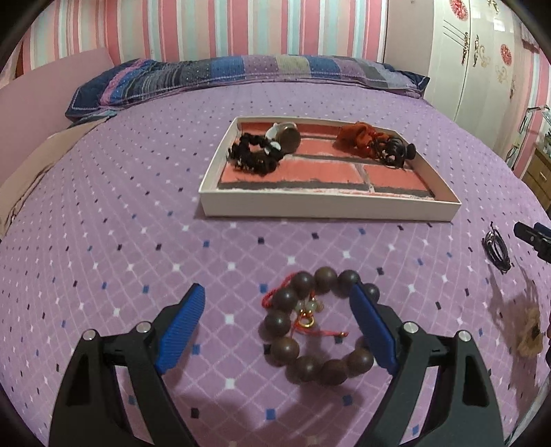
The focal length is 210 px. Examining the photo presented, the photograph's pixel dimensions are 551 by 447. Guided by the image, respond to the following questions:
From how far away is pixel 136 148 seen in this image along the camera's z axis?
0.38 meters

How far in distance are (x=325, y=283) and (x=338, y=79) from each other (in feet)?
3.68

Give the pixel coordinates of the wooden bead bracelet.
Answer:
(310, 344)

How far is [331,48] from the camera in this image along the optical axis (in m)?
1.19

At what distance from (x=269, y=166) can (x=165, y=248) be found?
171 millimetres

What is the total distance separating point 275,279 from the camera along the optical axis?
175 millimetres

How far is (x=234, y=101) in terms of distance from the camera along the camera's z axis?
57.2 cm

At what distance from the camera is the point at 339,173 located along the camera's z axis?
28.9 cm

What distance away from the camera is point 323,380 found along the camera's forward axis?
11.1 cm

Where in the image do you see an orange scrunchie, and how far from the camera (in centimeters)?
[356,138], 31.6 centimeters

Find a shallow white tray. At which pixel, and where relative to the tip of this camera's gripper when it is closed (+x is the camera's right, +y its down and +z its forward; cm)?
[327, 208], offset (5.4, -5.2, 8.3)

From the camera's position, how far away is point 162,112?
580 mm

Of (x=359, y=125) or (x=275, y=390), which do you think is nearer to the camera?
(x=275, y=390)

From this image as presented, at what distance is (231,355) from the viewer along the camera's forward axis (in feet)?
0.43

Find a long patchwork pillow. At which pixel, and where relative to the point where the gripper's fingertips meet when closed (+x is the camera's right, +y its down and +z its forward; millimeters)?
(241, 74), offset (-163, -760, 689)

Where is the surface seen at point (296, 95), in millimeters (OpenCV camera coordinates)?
(73, -453, 635)

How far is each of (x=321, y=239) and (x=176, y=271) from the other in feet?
0.47

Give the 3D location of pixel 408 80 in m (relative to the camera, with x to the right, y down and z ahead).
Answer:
(0.857, -0.936, 0.927)

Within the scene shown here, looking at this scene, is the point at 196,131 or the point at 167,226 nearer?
the point at 167,226

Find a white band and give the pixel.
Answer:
[288, 138]

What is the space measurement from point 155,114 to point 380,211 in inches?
28.74

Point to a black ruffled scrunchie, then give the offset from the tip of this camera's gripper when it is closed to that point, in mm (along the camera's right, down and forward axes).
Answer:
(253, 158), offset (-29, -125, 143)

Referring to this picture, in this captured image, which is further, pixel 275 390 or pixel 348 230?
pixel 348 230
